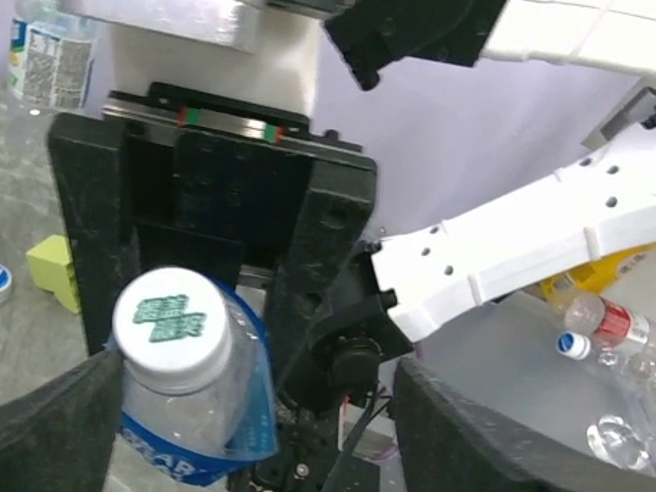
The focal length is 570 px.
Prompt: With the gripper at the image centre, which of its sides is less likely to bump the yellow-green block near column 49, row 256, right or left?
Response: right

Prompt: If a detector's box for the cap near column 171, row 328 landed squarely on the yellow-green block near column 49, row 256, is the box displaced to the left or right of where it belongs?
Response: left

